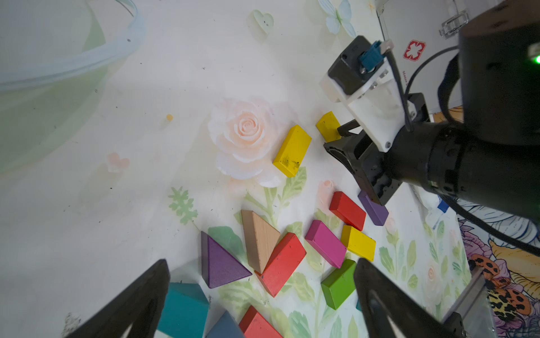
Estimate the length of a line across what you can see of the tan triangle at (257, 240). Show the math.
Actual size ≈ 3.7 cm
Edges: (245, 242), (279, 238)
Apparent size = √((279 − 245)² + (242 − 238)²) = 34 px
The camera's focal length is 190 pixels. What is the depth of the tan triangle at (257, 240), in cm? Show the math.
Distance from the camera = focal length × actual size / apparent size = 190 × 3.7 / 34 = 20.7 cm
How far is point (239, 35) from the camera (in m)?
0.251
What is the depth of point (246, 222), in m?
0.205
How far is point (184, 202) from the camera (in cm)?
18.7
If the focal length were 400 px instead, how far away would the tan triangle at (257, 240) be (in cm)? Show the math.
Distance from the camera = focal length × actual size / apparent size = 400 × 3.7 / 34 = 43.5 cm
